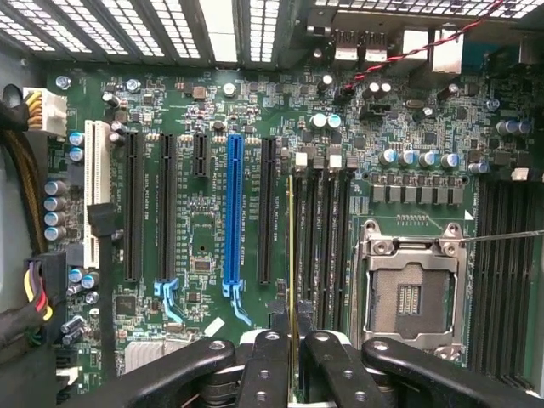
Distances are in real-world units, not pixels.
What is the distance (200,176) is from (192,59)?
69 mm

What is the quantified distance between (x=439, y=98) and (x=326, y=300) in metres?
0.149

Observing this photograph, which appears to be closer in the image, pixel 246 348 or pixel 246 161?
pixel 246 348

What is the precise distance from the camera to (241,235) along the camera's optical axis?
0.699 ft

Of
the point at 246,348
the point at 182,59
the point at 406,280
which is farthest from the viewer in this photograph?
the point at 406,280

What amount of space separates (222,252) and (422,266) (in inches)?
5.06

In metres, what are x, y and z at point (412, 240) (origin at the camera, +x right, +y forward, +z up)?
(0.090, 0.211, -0.021)

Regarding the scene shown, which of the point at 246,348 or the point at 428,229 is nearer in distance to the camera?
the point at 246,348

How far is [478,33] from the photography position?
0.623 ft

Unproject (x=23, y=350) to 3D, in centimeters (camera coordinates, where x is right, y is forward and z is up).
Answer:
(-13.3, 17.8, -7.7)

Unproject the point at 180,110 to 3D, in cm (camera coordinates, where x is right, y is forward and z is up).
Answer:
(-5.6, 20.7, 6.0)

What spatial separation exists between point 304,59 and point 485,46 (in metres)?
0.110

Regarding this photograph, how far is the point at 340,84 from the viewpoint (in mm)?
210

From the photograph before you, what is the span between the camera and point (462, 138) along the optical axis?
0.714 feet

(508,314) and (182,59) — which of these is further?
(508,314)

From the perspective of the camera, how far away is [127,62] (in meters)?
0.202

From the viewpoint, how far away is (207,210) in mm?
211

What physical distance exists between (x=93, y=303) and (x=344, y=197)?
0.171 meters

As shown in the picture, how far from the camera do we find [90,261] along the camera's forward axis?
0.195 metres

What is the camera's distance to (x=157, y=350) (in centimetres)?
20.7

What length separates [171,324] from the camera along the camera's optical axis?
212mm

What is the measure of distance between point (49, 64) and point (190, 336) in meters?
0.188

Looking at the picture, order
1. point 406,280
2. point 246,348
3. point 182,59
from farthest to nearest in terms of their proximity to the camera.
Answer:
1. point 406,280
2. point 182,59
3. point 246,348
